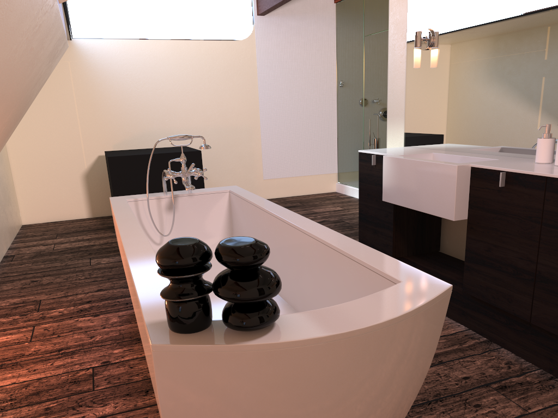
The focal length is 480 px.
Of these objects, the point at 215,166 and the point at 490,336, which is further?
the point at 215,166

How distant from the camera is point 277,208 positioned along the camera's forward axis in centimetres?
241

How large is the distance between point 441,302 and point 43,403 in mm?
1665

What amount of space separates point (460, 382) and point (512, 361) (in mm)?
328

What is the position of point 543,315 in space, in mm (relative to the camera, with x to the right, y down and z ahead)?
(1099, 365, 2006)

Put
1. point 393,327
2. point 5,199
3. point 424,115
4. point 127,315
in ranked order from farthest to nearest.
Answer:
point 5,199 > point 424,115 > point 127,315 > point 393,327

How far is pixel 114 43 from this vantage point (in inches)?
207

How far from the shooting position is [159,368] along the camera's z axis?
1.07 metres

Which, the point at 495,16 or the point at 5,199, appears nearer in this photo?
the point at 495,16

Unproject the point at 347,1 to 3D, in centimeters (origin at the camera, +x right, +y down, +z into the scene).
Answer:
(83, -272, 579)

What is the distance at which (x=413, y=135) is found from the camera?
10.5ft

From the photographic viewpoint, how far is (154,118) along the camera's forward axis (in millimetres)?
5551

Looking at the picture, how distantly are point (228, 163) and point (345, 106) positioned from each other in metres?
1.65

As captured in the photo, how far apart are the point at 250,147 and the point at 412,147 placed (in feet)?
10.2

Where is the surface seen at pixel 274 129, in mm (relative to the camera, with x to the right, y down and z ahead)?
(-59, -1252, 6099)

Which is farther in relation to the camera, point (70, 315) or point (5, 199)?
point (5, 199)

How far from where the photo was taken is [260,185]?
6.21 metres

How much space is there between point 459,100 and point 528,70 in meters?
0.48

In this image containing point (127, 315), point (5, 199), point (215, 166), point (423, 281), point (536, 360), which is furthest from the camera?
point (215, 166)

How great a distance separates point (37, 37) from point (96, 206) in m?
3.88

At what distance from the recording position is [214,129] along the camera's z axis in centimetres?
583

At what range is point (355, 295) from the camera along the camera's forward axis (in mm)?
1612

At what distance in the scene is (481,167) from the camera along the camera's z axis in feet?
7.20
